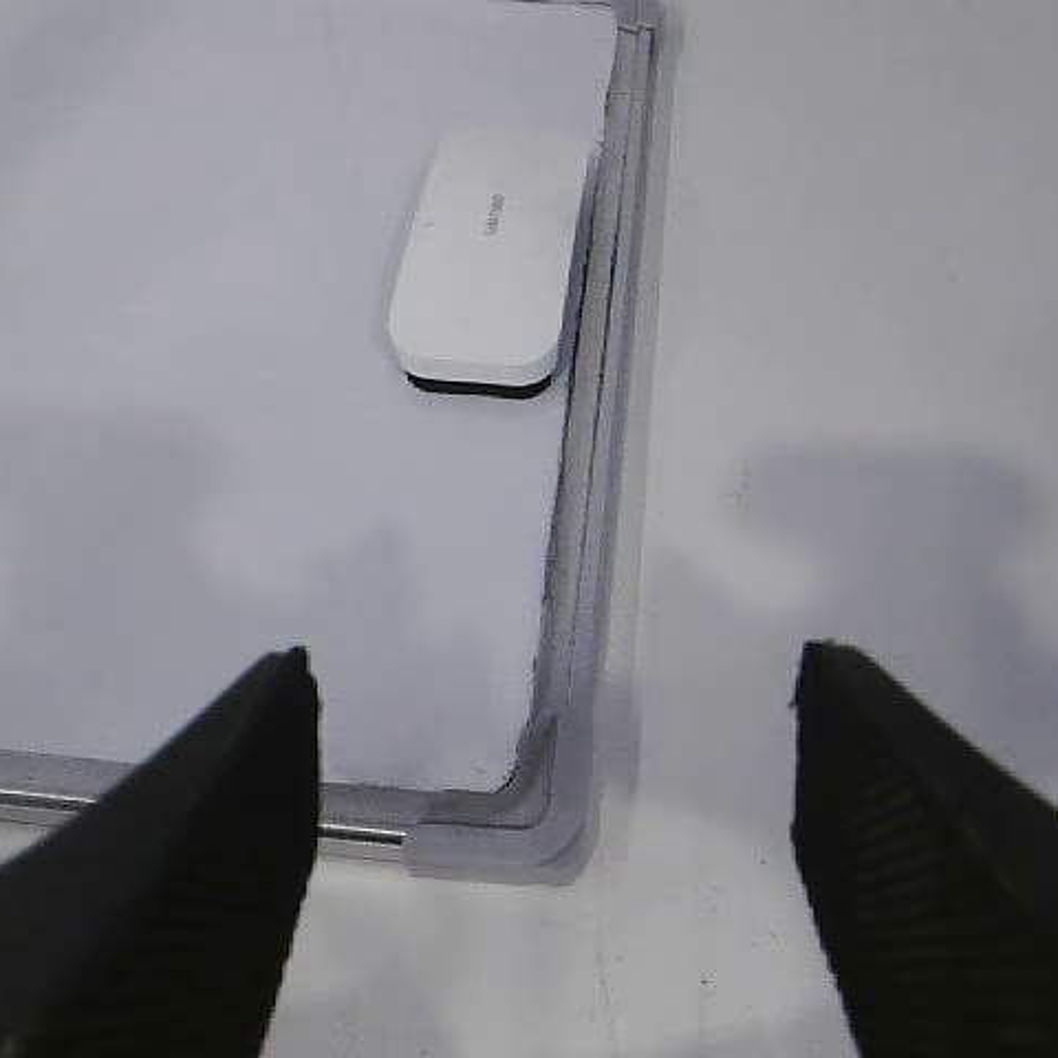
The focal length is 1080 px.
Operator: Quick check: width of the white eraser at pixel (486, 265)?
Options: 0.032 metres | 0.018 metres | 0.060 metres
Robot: 0.060 metres
